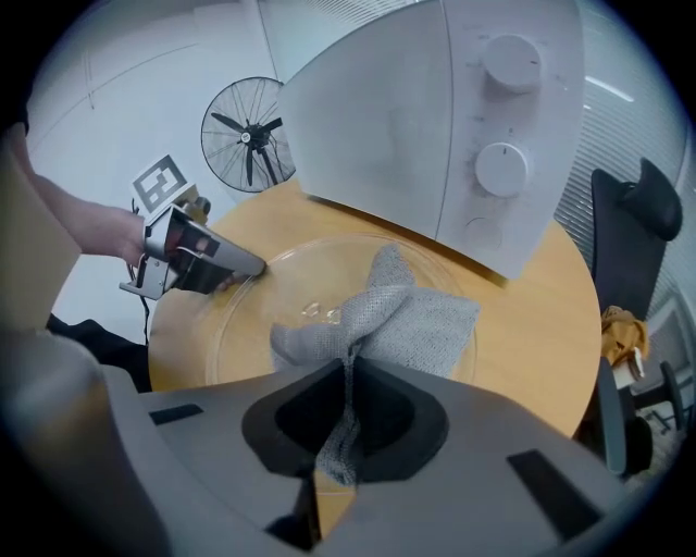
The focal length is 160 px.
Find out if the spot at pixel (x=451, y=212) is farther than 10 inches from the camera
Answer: No.
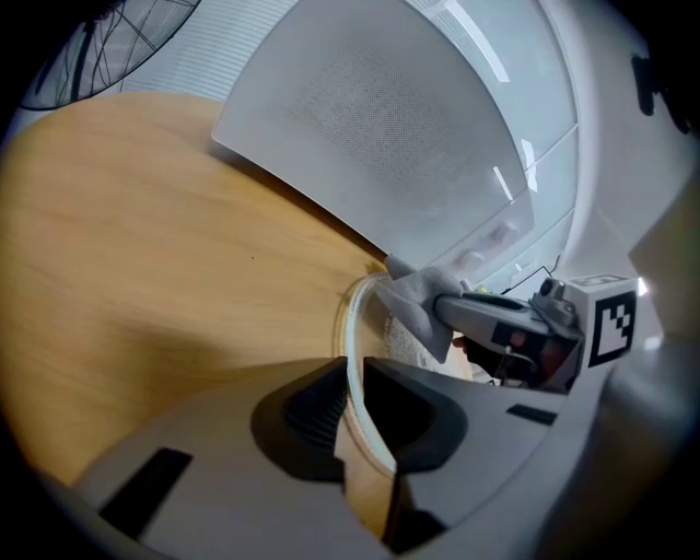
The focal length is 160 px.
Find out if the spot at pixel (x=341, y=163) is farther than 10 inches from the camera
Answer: No.
